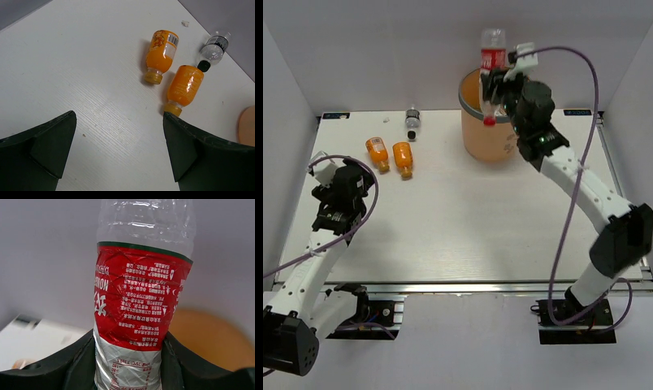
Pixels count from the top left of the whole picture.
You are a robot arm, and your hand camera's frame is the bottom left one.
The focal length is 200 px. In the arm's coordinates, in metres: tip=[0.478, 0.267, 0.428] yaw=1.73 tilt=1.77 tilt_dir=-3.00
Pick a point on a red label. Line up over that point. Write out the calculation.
Red label: pixel (137, 307)
Going straight down, the gripper lands at: (130, 331)
Gap right in the image ≈ 0.009 m
Gap up in the image ≈ -0.029 m (measured in the arm's xy plane; from this camera angle, the point appears above the landing spot)
Image right, in the arm's axes = (cos(yaw), sin(yaw)) = (cos(1.73), sin(1.73)) = (-0.159, 0.987)
Image up, in the arm's axes = (-sin(yaw), cos(yaw)) = (-0.987, -0.159)
Move = gap right × image right + gap up × image up = 0.009 × (-0.159, 0.987) + (-0.029) × (-0.987, -0.159) = (0.027, 0.013) m
Goal = tip + move = (0.478, 0.267) + (0.027, 0.013) = (0.505, 0.280) m
Distance to move = √(0.027² + 0.013²) = 0.030 m
Lined up before the move (within 0.02 m)? 0.030 ≥ 0.02, so no
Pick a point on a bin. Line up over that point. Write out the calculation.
Bin: pixel (213, 337)
Going straight down, the gripper lands at: (130, 331)
Gap right in the image ≈ 0.153 m
Gap up in the image ≈ 0.179 m (measured in the arm's xy plane; from this camera angle, the point appears below the landing spot)
Image right, in the arm's axes = (cos(yaw), sin(yaw)) = (cos(1.73), sin(1.73)) = (-0.159, 0.987)
Image up, in the arm's axes = (-sin(yaw), cos(yaw)) = (-0.987, -0.159)
Move = gap right × image right + gap up × image up = 0.153 × (-0.159, 0.987) + 0.179 × (-0.987, -0.159) = (-0.201, 0.123) m
Goal = tip + move = (0.478, 0.267) + (-0.201, 0.123) = (0.277, 0.390) m
Distance to move = √((-0.201)² + 0.123²) = 0.236 m
Lined up before the move (within 0.02 m)? 0.236 ≥ 0.02, so no
